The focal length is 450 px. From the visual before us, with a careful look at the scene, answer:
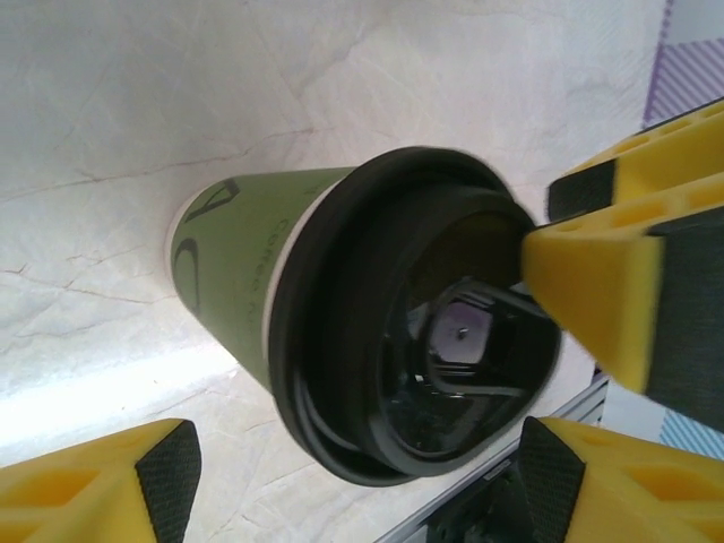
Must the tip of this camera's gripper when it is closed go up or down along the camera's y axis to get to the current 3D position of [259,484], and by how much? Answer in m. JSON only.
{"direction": "down", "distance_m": 0.079}

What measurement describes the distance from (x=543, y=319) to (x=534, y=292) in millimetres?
12

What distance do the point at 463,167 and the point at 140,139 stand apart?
0.121m

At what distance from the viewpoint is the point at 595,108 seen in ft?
1.383

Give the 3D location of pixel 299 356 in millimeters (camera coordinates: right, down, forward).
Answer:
(-12, 17, 91)

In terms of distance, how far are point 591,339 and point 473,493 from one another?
1.179 feet

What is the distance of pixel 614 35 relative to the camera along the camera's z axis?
0.417 meters

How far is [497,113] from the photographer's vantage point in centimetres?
31.2

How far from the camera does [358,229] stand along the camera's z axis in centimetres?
9.2

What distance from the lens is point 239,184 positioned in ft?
0.514

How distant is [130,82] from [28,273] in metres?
0.075

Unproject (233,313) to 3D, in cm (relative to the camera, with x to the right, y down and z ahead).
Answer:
(-3.2, 1.1, 11.6)

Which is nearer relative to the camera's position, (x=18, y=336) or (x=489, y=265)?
(x=489, y=265)

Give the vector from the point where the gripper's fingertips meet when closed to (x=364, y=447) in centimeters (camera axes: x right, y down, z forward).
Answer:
(0.1, 0.3, 0.3)

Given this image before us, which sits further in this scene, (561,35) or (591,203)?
(561,35)

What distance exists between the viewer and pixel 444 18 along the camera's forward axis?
0.256 metres

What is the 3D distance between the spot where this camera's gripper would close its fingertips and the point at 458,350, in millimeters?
33

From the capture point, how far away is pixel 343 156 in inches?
8.96

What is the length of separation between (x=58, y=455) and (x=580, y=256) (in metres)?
0.103

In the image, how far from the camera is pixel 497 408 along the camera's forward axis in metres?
0.116

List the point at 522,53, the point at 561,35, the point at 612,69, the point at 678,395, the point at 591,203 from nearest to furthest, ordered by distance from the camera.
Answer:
1. the point at 678,395
2. the point at 591,203
3. the point at 522,53
4. the point at 561,35
5. the point at 612,69

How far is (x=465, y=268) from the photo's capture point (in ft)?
0.323

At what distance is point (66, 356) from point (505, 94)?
305 millimetres

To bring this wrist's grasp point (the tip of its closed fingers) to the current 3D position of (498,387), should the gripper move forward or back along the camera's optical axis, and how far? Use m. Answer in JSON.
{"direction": "forward", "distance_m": 0.021}

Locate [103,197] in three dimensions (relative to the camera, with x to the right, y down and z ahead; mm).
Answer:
(-90, -27, 158)

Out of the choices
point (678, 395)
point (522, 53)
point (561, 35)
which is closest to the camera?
point (678, 395)

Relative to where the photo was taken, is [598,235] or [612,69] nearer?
[598,235]
